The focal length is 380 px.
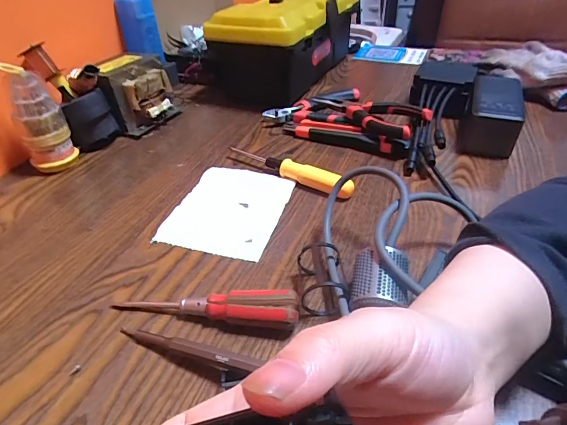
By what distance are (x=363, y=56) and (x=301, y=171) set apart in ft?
1.363

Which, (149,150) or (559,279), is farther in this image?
(149,150)

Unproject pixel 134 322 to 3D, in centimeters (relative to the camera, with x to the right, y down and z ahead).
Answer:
(-10.9, 8.0, 27.7)

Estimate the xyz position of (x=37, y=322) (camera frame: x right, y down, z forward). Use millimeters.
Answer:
(-182, 82, 280)

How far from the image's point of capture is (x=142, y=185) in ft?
1.364

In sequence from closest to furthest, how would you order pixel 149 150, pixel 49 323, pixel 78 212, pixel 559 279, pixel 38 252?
pixel 559 279, pixel 49 323, pixel 38 252, pixel 78 212, pixel 149 150

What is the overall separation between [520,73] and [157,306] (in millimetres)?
554

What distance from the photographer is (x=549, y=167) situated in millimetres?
413

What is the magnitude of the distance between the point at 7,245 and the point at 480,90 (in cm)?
53.0

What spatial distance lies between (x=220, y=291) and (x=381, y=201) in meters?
0.184

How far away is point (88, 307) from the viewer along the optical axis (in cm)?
28.9

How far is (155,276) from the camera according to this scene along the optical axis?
311 mm

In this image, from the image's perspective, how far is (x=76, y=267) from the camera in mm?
321

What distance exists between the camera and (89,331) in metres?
0.273

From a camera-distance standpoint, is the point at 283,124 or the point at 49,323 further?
the point at 283,124

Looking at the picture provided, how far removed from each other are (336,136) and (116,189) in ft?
0.859

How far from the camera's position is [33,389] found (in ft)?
0.790

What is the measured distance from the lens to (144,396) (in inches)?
9.27

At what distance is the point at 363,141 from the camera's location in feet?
1.475

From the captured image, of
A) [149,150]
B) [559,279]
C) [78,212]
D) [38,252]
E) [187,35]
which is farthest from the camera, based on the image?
[187,35]

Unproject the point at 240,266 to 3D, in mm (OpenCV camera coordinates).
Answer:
(-36, 46, 317)

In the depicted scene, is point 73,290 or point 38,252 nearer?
point 73,290

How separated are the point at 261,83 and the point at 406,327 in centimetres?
54.6
